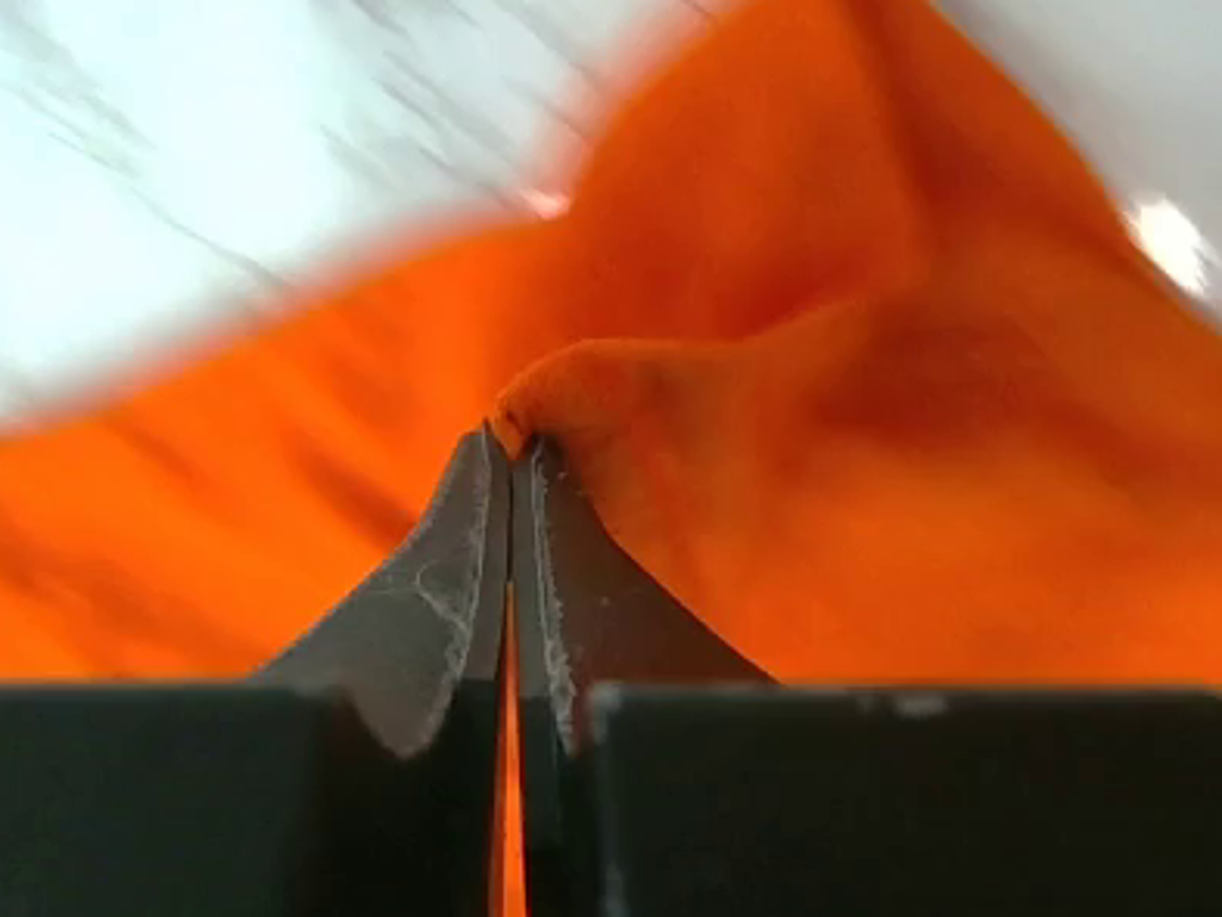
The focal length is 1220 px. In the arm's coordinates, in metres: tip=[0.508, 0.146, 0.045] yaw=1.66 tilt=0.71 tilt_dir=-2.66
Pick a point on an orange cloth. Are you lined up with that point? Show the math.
Orange cloth: at (595, 390)
Spot straight below the gripper: (561, 429)
Offset right in the image ≈ 0.005 m
Offset up in the image ≈ 0.006 m
Image right, in the arm's axes = (cos(yaw), sin(yaw)) = (cos(1.66), sin(1.66)) = (-0.089, 0.996)
Image up, in the arm's axes = (-sin(yaw), cos(yaw)) = (-0.996, -0.089)
Move = offset right · image right + offset up · image up = 0.005 · (-0.089, 0.996) + 0.006 · (-0.996, -0.089) = (-0.006, 0.004) m
Goal = tip + move = (0.508, 0.146) + (-0.006, 0.004) = (0.502, 0.150) m
Length of the move = √((-0.006)² + 0.004²) = 0.007 m
Lined up (within 0.02 m)? 0.007 < 0.02, so yes
